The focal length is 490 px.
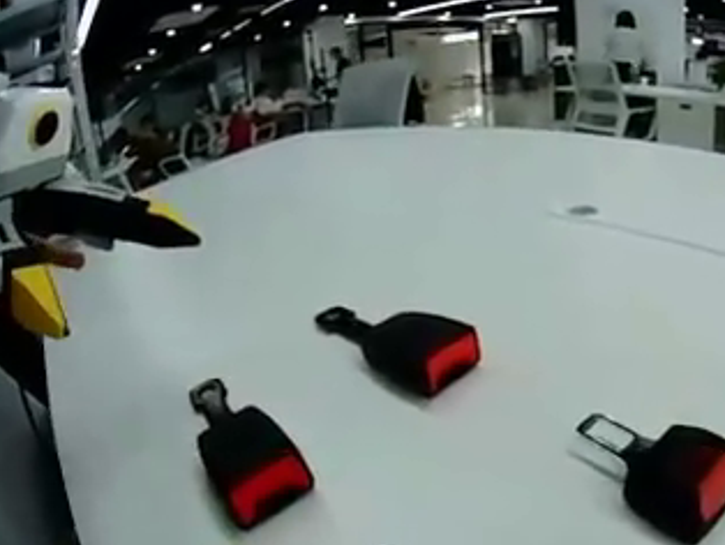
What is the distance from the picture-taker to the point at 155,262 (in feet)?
2.48

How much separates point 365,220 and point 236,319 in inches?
10.68

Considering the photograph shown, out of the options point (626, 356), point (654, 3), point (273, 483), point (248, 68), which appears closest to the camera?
point (273, 483)

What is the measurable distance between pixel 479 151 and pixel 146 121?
23.157 ft

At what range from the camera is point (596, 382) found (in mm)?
274

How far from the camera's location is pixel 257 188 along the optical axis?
1.12m

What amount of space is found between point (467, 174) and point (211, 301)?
1.706ft

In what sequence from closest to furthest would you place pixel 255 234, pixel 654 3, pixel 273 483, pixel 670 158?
pixel 273 483, pixel 255 234, pixel 670 158, pixel 654 3

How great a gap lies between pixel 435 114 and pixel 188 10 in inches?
162.38

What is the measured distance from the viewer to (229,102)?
687.3 cm

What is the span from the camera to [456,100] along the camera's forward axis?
6.15 meters

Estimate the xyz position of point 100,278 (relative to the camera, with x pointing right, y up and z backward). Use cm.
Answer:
(-46.8, 1.3, -77.8)

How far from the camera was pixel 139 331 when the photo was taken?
0.51 meters

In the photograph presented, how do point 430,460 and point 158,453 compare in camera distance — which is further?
point 158,453

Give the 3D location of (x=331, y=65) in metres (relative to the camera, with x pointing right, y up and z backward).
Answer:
(-0.622, 3.091, -6.917)

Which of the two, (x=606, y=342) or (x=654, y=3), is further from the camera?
(x=654, y=3)

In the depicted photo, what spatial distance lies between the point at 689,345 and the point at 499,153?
776mm

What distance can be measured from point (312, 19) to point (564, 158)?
23.699ft

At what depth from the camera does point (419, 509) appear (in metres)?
0.22

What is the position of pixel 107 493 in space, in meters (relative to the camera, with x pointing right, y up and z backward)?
(-0.186, -0.134, -0.280)

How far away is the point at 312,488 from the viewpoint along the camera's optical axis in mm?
248

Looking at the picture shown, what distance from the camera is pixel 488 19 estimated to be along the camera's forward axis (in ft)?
20.58

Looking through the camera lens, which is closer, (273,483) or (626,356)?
(273,483)
